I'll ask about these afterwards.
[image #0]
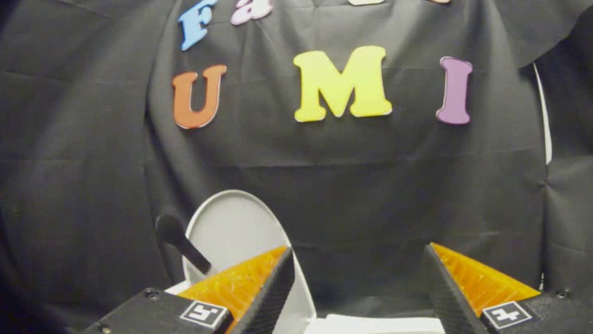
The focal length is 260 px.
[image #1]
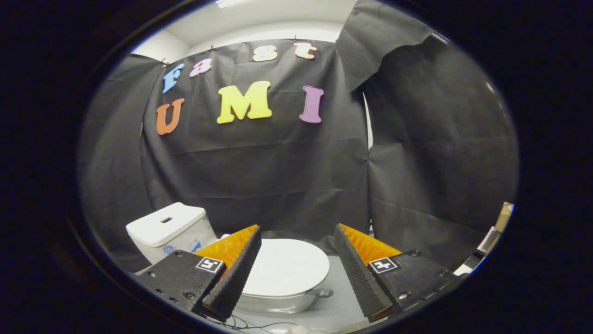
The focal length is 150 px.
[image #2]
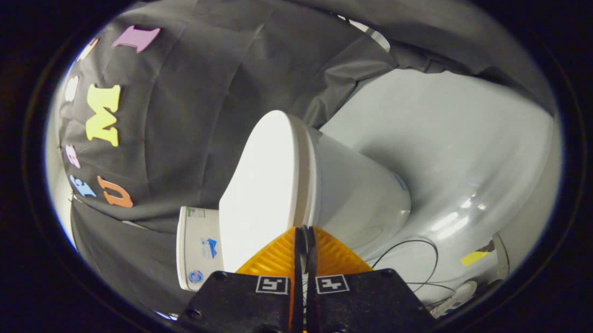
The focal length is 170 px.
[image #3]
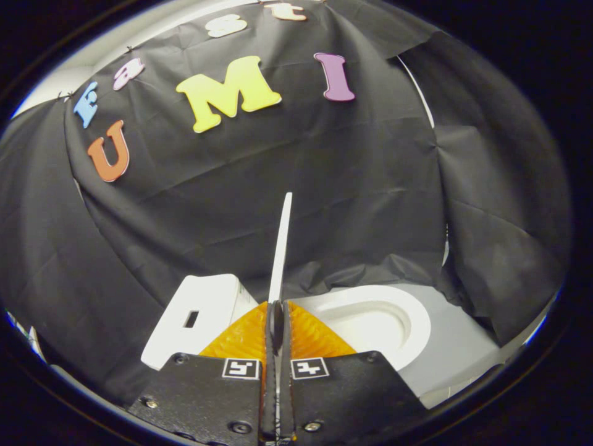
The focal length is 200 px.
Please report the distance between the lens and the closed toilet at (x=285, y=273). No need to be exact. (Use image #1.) 36 cm
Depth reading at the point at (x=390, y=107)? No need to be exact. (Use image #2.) 60 cm
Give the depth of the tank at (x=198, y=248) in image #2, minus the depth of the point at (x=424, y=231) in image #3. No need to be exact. -54 cm
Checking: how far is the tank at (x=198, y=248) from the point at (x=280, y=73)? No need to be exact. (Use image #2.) 93 cm
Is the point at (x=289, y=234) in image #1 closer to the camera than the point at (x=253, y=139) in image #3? no
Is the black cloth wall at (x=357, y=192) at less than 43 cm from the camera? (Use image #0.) no
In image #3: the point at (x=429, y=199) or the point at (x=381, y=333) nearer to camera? the point at (x=381, y=333)
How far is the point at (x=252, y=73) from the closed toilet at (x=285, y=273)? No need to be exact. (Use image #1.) 135 cm
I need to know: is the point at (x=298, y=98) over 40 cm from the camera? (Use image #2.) yes
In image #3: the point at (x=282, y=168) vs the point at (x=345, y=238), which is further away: the point at (x=345, y=238)
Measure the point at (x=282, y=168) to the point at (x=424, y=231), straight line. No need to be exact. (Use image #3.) 86 cm
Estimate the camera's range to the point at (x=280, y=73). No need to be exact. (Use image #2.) 76 cm
